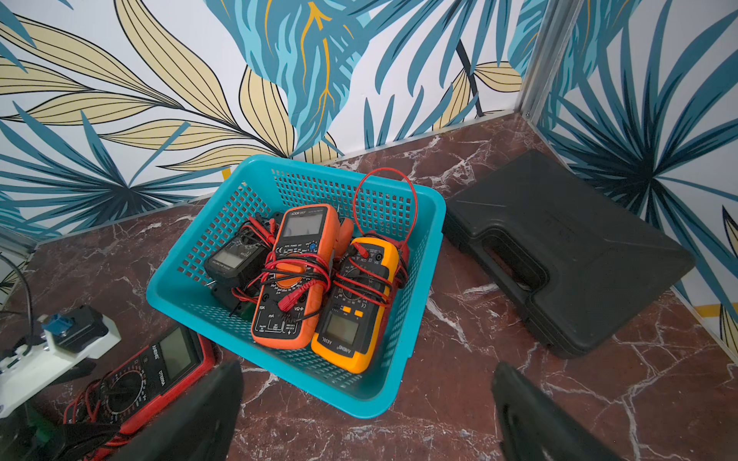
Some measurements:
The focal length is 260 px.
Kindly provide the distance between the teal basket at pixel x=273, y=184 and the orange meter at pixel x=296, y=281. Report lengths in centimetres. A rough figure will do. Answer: ~23cm
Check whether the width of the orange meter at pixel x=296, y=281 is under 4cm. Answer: no
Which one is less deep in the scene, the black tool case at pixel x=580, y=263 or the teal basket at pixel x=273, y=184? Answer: the black tool case
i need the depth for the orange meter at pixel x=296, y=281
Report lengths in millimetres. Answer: ~310mm
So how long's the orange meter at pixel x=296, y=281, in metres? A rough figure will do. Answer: ~0.18m
